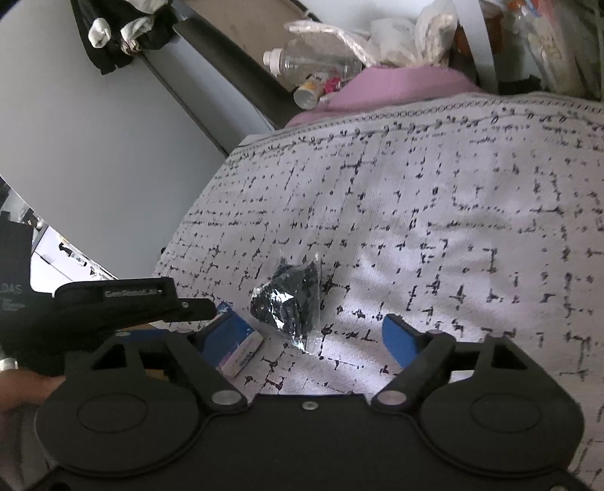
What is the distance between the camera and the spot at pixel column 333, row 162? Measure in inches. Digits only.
13.7
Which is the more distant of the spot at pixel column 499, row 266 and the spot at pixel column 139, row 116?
spot at pixel column 139, row 116
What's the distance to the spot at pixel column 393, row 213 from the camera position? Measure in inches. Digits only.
10.3
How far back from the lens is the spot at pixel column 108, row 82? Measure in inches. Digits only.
36.4
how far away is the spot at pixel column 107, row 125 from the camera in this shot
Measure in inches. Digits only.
39.1
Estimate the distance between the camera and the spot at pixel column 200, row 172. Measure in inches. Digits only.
57.5
